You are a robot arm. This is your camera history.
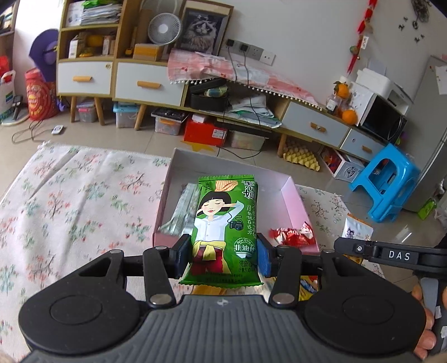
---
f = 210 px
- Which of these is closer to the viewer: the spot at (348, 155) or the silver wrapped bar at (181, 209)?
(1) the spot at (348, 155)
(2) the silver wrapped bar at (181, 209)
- 2
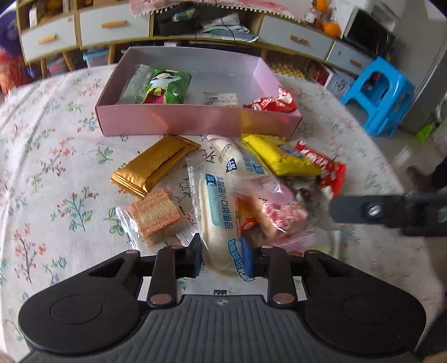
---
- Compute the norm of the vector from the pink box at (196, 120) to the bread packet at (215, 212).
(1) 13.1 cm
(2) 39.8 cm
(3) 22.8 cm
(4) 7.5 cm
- 1
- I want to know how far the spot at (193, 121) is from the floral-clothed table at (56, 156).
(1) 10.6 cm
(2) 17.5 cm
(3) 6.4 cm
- 2
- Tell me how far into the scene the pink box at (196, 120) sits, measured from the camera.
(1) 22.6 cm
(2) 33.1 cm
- 1
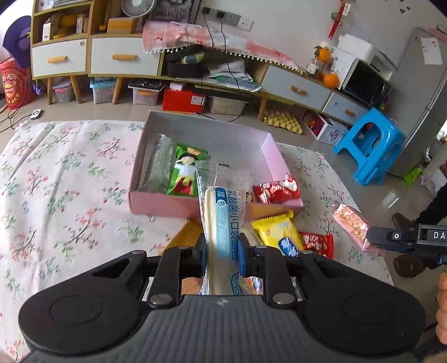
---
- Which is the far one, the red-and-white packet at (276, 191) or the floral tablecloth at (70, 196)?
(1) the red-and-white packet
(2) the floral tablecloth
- 1
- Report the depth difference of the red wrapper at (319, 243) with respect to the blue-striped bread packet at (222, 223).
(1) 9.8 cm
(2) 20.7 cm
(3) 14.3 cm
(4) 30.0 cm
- 3
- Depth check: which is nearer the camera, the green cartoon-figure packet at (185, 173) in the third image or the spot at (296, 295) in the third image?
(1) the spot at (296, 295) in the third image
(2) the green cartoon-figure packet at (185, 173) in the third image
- 1
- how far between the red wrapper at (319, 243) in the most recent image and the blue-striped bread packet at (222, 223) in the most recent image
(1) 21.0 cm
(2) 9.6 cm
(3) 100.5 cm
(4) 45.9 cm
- 1
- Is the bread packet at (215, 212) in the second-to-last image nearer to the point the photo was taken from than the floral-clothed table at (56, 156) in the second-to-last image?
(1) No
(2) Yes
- 2
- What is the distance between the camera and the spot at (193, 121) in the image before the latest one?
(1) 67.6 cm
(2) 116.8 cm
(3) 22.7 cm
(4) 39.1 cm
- 3
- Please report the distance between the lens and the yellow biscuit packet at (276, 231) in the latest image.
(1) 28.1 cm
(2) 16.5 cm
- 1
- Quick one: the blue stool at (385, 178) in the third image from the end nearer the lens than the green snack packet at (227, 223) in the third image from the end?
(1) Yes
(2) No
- 2
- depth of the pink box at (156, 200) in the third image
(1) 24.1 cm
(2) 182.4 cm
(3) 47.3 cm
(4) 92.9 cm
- 1
